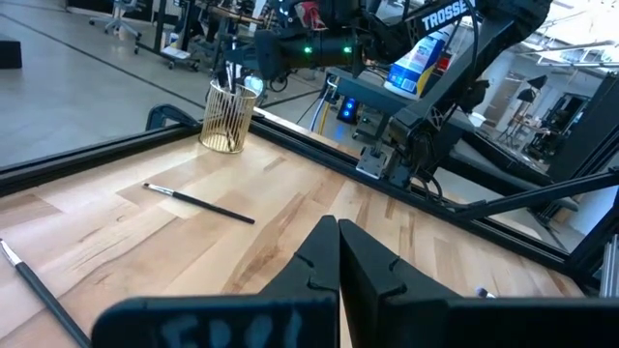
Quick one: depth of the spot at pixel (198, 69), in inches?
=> About 159.7 inches.
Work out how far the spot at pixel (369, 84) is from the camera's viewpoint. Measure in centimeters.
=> About 89.5 centimeters.
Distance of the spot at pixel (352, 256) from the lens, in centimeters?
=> About 8.0 centimeters.
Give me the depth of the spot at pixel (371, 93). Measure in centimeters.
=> About 88.2 centimeters.
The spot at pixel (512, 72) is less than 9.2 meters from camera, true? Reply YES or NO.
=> YES.
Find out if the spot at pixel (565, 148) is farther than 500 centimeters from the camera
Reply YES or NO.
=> NO.
